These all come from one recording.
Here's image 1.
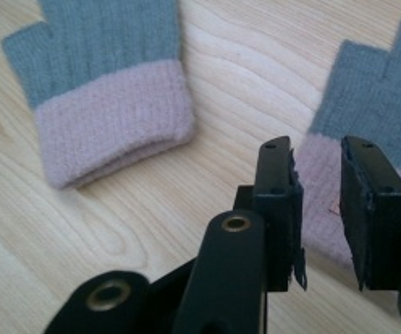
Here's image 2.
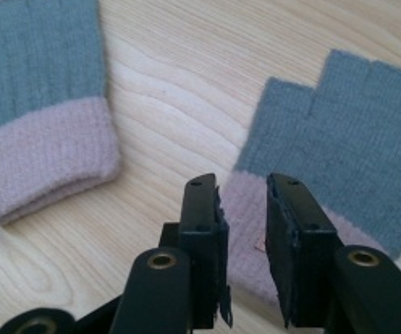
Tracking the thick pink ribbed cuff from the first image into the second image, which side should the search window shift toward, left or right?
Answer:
left
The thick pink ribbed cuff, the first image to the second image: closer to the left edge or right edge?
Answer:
left edge
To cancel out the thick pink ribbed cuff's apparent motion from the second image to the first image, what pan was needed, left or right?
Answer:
right
